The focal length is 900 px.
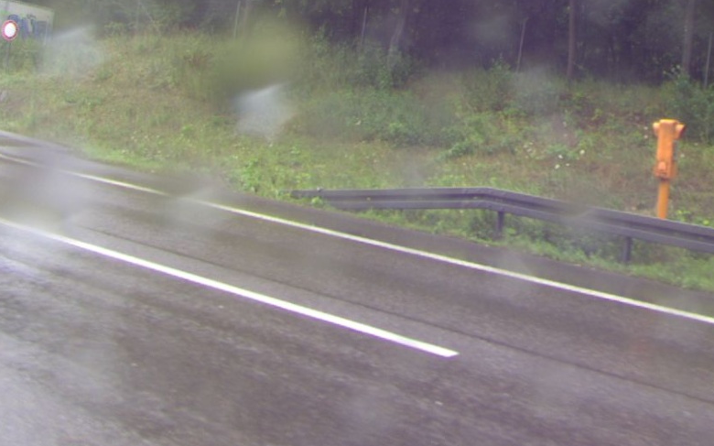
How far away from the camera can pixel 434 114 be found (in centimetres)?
1858

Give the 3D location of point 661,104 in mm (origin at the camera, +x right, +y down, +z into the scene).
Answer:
(6417, -2368, 18289)

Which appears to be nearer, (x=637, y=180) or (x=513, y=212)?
(x=513, y=212)

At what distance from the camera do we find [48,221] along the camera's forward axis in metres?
9.85

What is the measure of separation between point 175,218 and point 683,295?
241 inches

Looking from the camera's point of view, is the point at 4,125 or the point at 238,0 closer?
the point at 4,125

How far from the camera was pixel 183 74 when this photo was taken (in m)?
22.4

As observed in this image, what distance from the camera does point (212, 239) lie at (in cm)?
979

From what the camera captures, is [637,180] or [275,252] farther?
[637,180]

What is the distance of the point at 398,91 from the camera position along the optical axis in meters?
20.6

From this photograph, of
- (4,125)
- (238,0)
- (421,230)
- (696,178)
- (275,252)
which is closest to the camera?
(275,252)

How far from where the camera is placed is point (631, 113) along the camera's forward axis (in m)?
18.1

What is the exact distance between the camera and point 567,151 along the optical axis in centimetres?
1594

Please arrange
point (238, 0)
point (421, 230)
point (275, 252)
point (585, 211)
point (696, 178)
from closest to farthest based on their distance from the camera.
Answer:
1. point (275, 252)
2. point (585, 211)
3. point (421, 230)
4. point (696, 178)
5. point (238, 0)

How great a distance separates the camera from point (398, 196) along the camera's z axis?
45.9 ft

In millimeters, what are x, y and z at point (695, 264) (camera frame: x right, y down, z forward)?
(4576, 561, 11850)

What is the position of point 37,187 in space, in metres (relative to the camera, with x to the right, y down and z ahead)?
(-4.05, -0.48, 12.44)

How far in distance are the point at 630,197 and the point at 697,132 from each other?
8.81ft

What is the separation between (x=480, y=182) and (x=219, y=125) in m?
6.83

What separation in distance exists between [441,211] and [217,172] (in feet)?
16.2

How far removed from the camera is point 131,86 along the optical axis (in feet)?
77.2

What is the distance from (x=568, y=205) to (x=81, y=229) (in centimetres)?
609

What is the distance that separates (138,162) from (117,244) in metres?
9.55
